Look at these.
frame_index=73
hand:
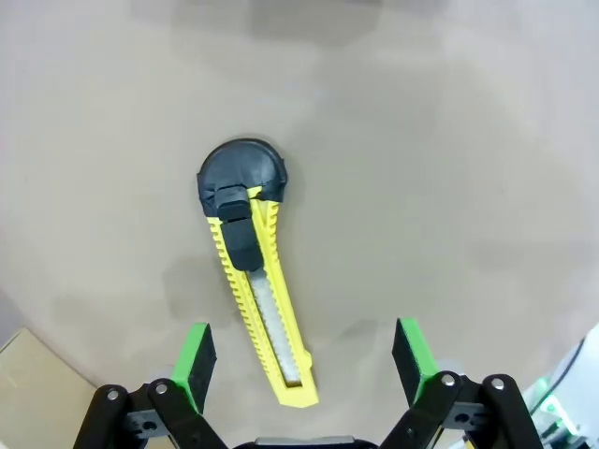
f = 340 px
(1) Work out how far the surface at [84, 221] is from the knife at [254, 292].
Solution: Straight line: 9.4 centimetres.
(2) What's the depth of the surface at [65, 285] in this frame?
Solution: I'd estimate 16.0 centimetres.
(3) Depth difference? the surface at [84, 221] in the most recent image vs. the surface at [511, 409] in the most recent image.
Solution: 6.9 centimetres more distance.
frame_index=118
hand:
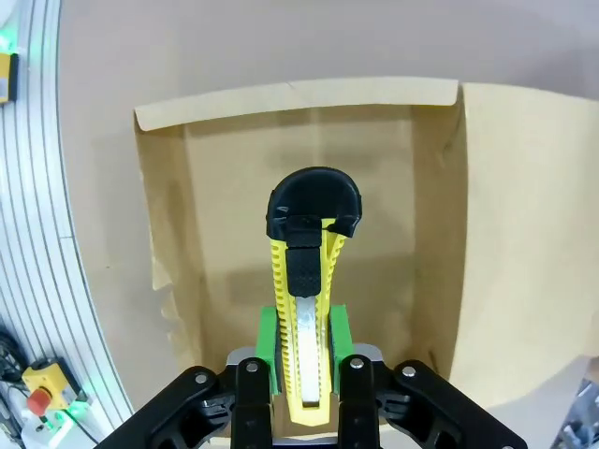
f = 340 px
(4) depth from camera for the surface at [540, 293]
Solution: Roughly 19.6 centimetres from the viewpoint.
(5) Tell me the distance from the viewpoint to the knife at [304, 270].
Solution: Close to 12.3 centimetres.
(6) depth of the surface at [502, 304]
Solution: Maybe 19.5 centimetres.
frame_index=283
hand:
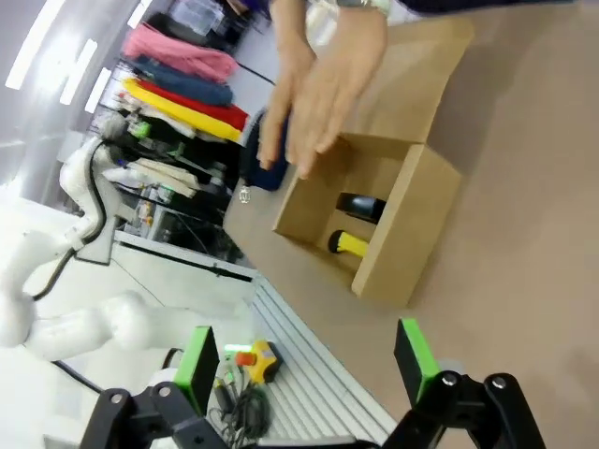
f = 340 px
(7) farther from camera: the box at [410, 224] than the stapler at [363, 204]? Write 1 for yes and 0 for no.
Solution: 0
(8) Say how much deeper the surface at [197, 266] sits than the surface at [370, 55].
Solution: Just about 85.1 centimetres.
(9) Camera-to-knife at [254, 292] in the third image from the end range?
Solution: Looks like 15.5 centimetres.
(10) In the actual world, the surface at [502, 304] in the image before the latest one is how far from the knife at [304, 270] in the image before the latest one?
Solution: Estimated: 15.5 centimetres.
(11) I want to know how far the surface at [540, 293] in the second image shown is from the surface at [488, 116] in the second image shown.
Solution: Around 13.2 centimetres.
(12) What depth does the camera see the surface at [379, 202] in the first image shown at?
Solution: The camera is 14.1 centimetres from the surface at [379, 202] in the first image shown.
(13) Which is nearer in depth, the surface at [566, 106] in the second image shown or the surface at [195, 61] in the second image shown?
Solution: Closer: the surface at [566, 106] in the second image shown
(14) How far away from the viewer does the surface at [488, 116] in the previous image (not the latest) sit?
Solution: The surface at [488, 116] in the previous image (not the latest) sits about 16.3 centimetres away.
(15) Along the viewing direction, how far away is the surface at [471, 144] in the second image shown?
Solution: Its depth is about 16.7 centimetres.
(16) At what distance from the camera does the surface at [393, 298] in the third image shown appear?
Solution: 38.2 centimetres, roughly.
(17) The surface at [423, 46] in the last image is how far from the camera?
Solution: Depth: 39.3 centimetres.
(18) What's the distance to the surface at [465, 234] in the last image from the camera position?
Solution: The camera is 35.8 centimetres from the surface at [465, 234] in the last image.
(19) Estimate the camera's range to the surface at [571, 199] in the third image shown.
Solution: Close to 25.8 centimetres.
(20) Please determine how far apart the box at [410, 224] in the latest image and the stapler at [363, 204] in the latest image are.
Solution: My estimate is 10.2 centimetres.
